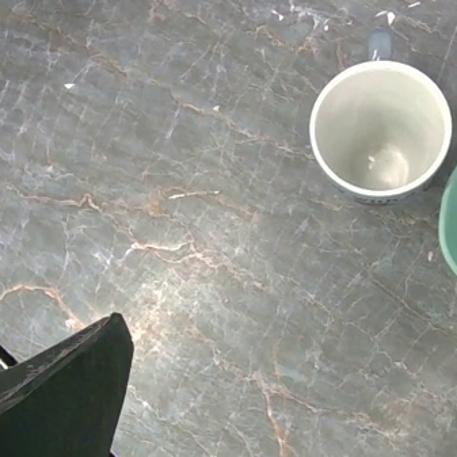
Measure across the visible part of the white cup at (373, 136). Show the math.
Real span ~ 7.8 cm
Endpoints: (331, 179), (430, 80)
Apparent span = sqrt((430 - 331)**2 + (179 - 80)**2) = 140 px
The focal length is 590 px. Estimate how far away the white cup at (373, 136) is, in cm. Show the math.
Depth = focal length * real span / apparent span = 590 * 7.8 / 140 = 32.9 cm
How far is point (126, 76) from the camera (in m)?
0.397
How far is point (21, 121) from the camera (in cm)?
40.1
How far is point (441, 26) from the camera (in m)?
0.378
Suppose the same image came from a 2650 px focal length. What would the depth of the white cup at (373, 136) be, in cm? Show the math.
Depth = focal length * real span / apparent span = 2650 * 7.8 / 140 = 147.6 cm
